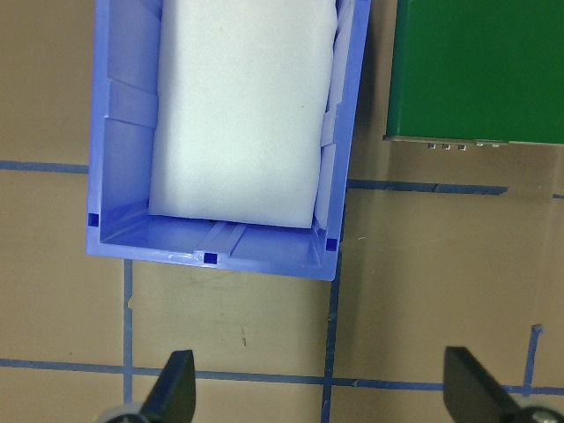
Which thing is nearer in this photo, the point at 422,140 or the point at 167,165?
the point at 422,140

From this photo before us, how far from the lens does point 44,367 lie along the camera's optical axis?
1.628ft

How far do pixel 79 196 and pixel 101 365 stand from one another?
0.206 meters

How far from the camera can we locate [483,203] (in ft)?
1.490

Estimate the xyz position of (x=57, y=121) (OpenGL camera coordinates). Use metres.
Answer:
(-0.253, 0.101, -0.451)

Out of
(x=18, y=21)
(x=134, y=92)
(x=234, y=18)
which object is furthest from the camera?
(x=18, y=21)

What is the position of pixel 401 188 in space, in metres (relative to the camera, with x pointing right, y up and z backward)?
(0.129, 0.026, -0.454)

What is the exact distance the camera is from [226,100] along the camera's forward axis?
409 mm

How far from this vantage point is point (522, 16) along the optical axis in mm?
360

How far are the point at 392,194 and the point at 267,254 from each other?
0.180 meters

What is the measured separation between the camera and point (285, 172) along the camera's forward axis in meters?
0.420

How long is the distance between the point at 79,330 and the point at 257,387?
0.734 feet

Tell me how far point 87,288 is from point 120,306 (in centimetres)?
4.3

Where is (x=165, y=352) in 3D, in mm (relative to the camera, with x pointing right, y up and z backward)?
(-144, -168, -489)

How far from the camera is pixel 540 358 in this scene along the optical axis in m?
0.480

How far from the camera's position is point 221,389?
0.494m

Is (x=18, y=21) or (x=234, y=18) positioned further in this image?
(x=18, y=21)

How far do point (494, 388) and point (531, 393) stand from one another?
0.472 meters

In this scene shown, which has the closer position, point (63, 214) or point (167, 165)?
point (167, 165)

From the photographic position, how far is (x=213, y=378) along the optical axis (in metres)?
0.494

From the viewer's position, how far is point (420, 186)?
453 mm

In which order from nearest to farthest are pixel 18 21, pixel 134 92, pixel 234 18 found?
pixel 134 92
pixel 234 18
pixel 18 21

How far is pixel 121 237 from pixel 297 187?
17.6 centimetres
